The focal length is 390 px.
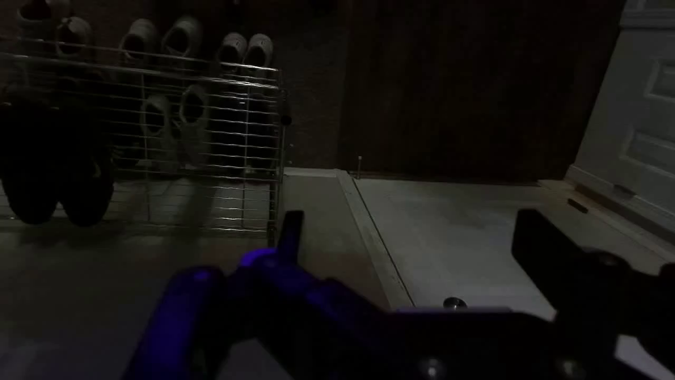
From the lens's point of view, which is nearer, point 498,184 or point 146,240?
point 146,240

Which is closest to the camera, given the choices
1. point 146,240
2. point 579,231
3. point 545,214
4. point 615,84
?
point 146,240

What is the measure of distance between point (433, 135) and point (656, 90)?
0.840 m

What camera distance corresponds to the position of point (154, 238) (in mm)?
1048

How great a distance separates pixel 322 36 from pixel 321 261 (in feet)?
2.934

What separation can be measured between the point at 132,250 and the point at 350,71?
39.97 inches

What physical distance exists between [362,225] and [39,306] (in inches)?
33.00

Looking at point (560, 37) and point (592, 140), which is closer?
point (560, 37)

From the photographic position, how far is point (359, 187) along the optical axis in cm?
156.5

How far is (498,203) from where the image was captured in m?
1.558

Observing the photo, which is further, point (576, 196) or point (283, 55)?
point (576, 196)

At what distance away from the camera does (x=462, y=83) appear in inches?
64.19

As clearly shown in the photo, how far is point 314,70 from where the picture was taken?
59.98 inches

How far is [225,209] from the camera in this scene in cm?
125.7

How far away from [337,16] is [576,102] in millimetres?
1137

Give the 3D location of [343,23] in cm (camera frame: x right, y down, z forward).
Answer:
(1.6, -63.6, 146.7)

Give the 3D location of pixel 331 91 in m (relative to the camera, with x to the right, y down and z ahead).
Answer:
(-0.032, -0.404, 1.565)

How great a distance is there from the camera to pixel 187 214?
120.0 cm

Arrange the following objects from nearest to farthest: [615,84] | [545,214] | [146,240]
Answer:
[146,240], [545,214], [615,84]

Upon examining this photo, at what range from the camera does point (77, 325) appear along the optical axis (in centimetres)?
74.2

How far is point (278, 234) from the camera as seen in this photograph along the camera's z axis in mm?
1139

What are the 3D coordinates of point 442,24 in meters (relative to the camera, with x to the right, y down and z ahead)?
(0.403, -0.657, 1.520)

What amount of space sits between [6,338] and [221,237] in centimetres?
49.6
